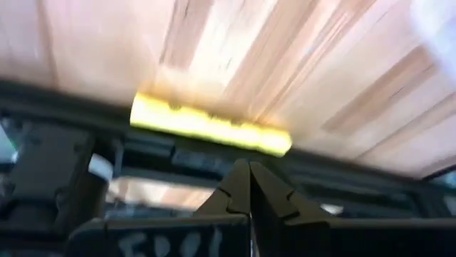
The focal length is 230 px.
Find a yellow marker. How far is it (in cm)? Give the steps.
Position in the image: (182, 121)
Edge pixels: (132, 108), (289, 148)
Span in the image = √((289 − 132)² + (148 − 108)²) = 162 px
True span ≈ 11.7 cm
Depth = focal length × true span ÷ span in the image = 230 × 11.7 ÷ 162 = 16.6 cm
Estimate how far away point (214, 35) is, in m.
0.120
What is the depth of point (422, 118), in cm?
18.3
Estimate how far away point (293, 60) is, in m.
0.135
